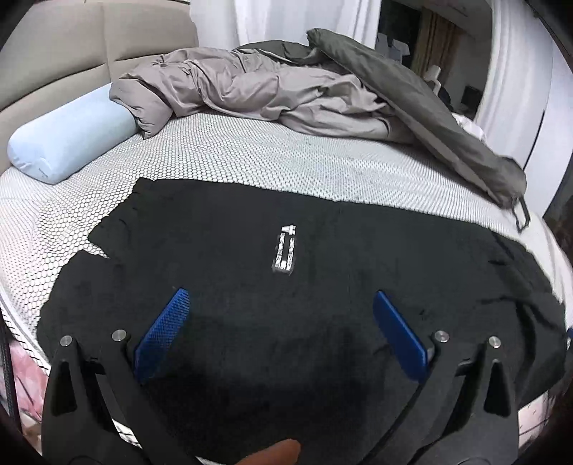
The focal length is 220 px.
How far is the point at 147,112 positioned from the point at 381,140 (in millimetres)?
784

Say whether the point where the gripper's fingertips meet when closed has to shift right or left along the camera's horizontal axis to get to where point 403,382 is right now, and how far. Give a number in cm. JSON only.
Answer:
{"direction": "right", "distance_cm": 11.7}

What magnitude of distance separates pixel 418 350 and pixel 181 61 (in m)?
1.05

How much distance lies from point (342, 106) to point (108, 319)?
0.76m

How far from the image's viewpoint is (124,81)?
1.584 ft

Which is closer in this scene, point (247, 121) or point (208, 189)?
point (208, 189)

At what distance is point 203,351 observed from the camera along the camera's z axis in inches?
6.48

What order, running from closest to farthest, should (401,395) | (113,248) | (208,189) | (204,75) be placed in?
(401,395), (113,248), (208,189), (204,75)

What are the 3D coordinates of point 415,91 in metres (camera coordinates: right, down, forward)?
(0.463, -0.482, 0.557)

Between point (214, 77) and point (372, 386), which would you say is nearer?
point (372, 386)

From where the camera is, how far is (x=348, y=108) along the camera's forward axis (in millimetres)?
610

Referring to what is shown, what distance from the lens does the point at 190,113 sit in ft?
2.17

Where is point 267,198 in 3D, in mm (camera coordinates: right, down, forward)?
(-24, -50, 360)

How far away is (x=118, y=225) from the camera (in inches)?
10.29

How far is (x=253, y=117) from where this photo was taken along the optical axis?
0.66 meters

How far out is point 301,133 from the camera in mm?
617

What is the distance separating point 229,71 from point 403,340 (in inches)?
34.94

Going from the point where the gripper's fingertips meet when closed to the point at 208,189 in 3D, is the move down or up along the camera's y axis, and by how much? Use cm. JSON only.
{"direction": "up", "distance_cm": 10.3}

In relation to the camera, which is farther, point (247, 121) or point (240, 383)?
point (247, 121)

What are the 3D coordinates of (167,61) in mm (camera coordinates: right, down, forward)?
(-476, -695, 624)

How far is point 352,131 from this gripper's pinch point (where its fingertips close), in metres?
0.64

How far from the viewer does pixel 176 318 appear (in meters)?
0.10

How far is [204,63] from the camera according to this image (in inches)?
25.07

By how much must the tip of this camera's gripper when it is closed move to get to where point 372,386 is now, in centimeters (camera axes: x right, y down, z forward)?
(8.2, 10.8, 2.1)

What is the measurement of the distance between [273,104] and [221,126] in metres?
0.18

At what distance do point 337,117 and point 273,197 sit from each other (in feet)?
1.42

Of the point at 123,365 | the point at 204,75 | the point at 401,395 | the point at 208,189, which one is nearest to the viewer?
the point at 123,365
